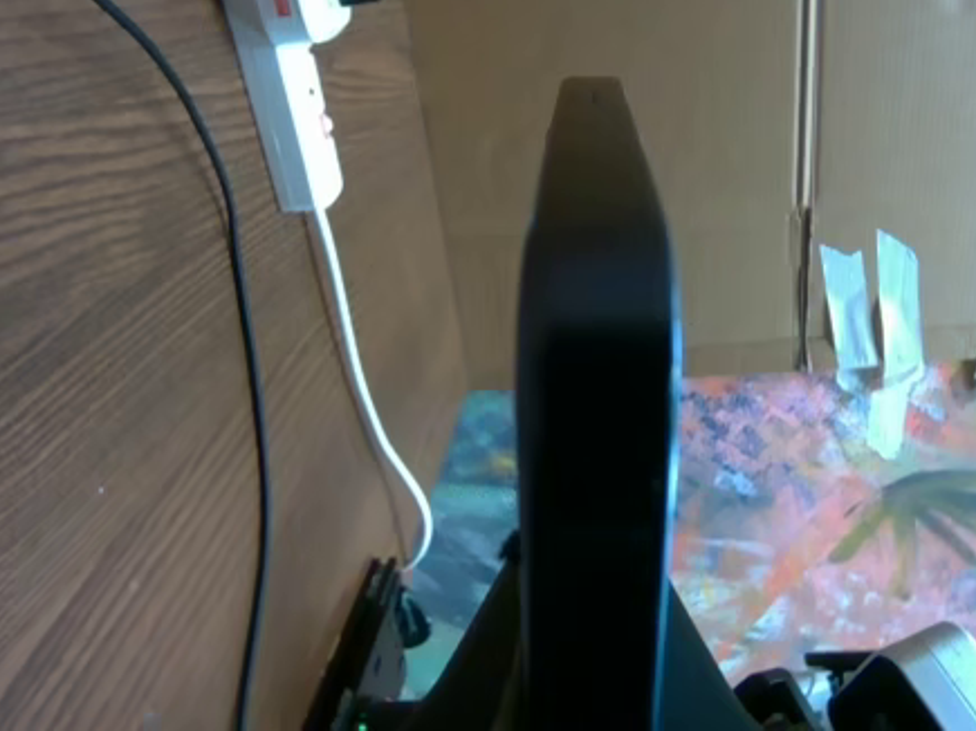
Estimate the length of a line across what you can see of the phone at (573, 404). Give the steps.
Actual size ≈ 1.1 cm
Opposite edges: (516, 404), (673, 405)
Size in pixels = √((673 − 516)² + (405 − 404)²) = 157 px
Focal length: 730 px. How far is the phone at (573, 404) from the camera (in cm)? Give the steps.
Distance = focal length × actual size / size in pixels = 730 × 1.1 / 157 = 5.1 cm
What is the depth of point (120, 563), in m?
0.300
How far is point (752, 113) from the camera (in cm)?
84.2
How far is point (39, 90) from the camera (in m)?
0.276
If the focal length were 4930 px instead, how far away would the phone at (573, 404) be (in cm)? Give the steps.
Distance = focal length × actual size / size in pixels = 4930 × 1.1 / 157 = 34.5 cm
